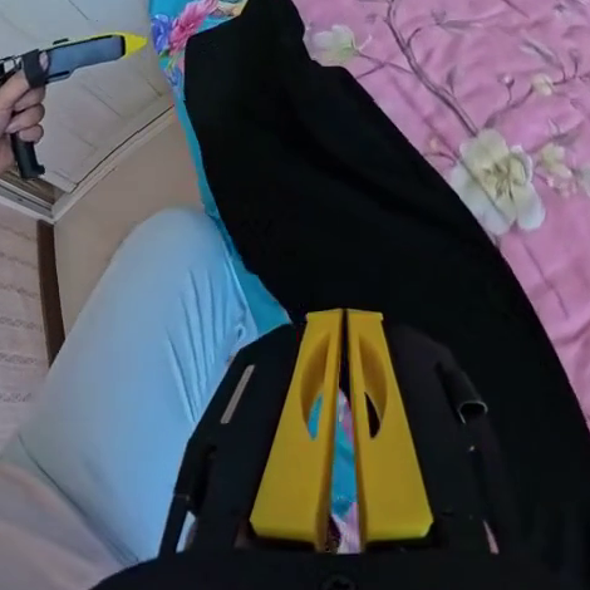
Prompt: which one is more distant the spot at x=197, y=407 or the spot at x=182, y=177
Response: The spot at x=182, y=177.

Prompt: What is the true 3D distance from the spot at x=141, y=80 to the spot at x=197, y=407?
Response: 127.6 centimetres.

Prompt: I wonder if the spot at x=60, y=298 is further away from the camera than the spot at x=82, y=487. Answer yes or no.
Response: Yes.

Prompt: Can you tell me whether the spot at x=475, y=247 or the spot at x=141, y=80 is closer to the camera?
Response: The spot at x=475, y=247.

Prompt: Please verify whether the lens is less than 45 centimetres from the spot at x=117, y=470. Answer yes or no.
Response: Yes.

Prompt: how far is the spot at x=475, y=247 from the spot at x=117, y=470 in real life
Response: 38.9 centimetres.

Prompt: Give the 3D distance separating the spot at x=60, y=298 and the spot at x=182, y=177.
Response: 74.3 centimetres.

